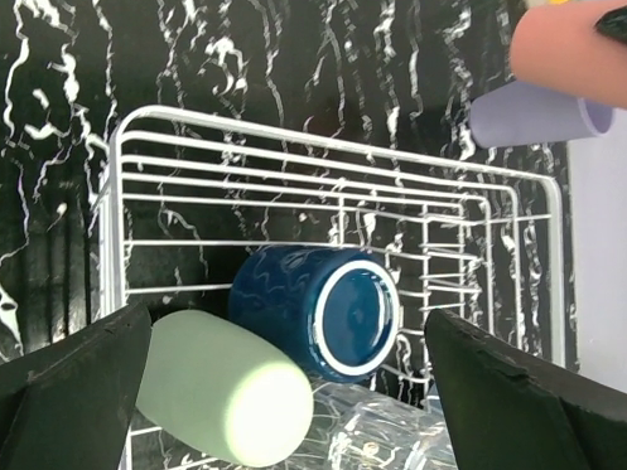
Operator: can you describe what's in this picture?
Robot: a white wire rack holding a few cups sits on a dark surface with white marble-like veins, with more cups off to the upper right and dark gripper fingers at the bottom edges.
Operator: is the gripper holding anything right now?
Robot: it doesn't look like it's holding anything, the fingers are wide open.
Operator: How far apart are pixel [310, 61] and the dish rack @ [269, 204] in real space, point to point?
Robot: about 0.137 m
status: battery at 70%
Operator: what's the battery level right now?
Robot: 70%
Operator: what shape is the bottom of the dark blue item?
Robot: it's round.
